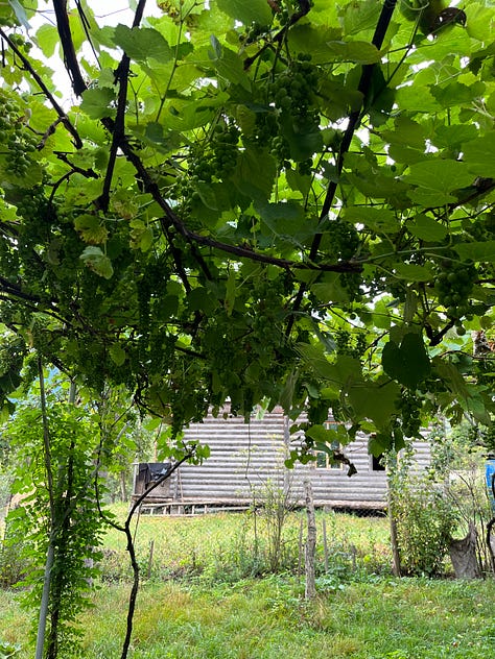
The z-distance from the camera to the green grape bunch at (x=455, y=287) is 1.56 metres.
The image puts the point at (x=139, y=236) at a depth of 1.70 metres.
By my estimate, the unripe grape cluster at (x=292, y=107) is 1.50 metres from the camera.
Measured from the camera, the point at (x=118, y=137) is 1.60 metres away.
